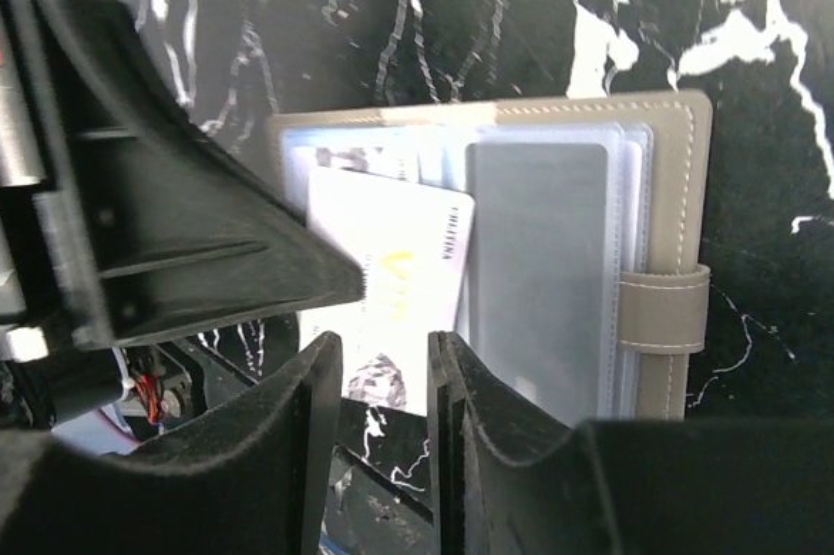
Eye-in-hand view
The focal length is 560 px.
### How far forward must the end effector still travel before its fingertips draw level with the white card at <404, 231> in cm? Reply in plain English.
I'd say 4.6 cm.

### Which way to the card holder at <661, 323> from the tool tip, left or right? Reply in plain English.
Confirmed: right.

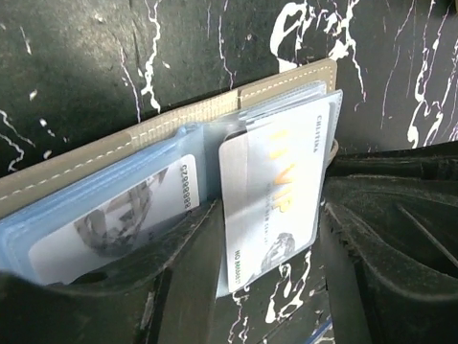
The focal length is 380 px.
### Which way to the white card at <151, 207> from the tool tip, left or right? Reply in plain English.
Confirmed: left.

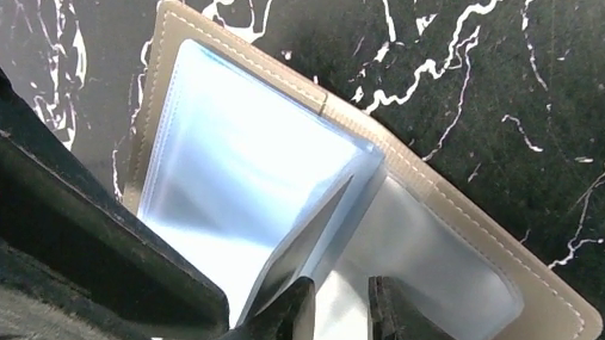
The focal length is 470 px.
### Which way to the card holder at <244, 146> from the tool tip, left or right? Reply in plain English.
Confirmed: left.

